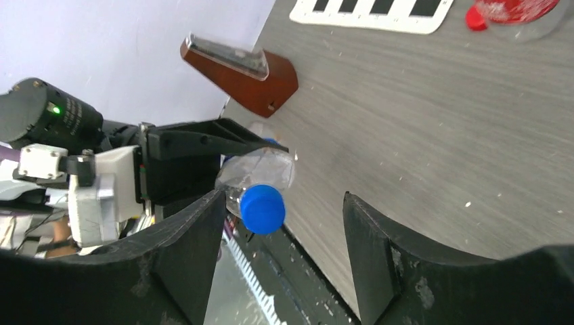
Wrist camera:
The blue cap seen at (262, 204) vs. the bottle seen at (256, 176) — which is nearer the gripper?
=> blue cap
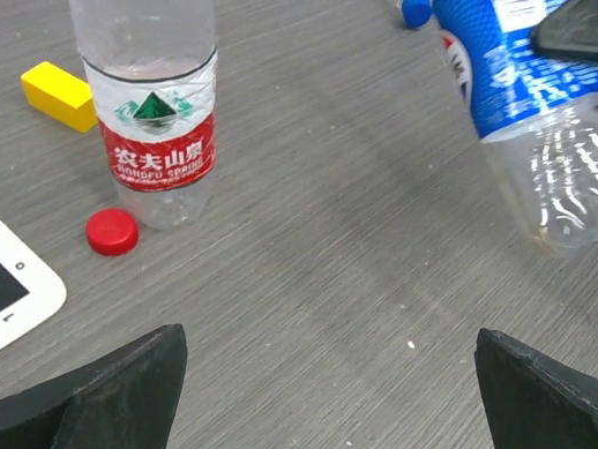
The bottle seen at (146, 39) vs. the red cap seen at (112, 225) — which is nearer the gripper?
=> bottle
